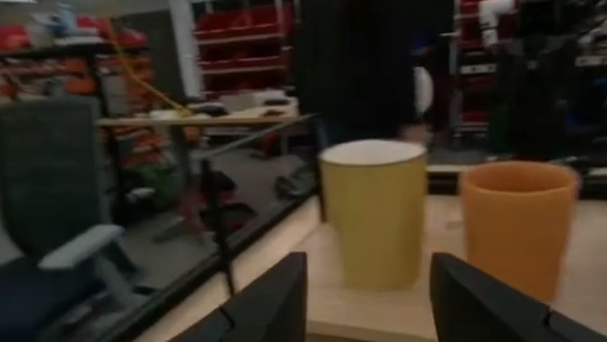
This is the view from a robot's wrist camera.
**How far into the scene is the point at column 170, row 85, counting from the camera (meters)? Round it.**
I'd say 5.33 meters.

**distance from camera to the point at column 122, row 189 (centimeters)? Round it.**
It's 343 centimeters away.

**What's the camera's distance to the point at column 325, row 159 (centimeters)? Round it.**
Approximately 37 centimeters.

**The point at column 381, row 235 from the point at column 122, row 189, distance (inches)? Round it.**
It comes to 133 inches.

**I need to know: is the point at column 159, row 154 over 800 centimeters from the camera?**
No

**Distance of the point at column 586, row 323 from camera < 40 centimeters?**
Yes

